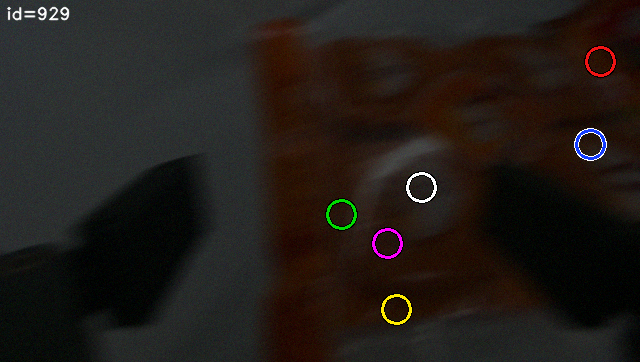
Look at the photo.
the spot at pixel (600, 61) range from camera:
0.184 m
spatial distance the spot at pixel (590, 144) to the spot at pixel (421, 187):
0.077 m
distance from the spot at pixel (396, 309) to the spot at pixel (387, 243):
0.024 m
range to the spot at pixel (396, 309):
0.116 m
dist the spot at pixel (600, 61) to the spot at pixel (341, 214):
0.180 m
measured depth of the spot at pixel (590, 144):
0.136 m
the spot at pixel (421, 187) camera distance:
0.126 m
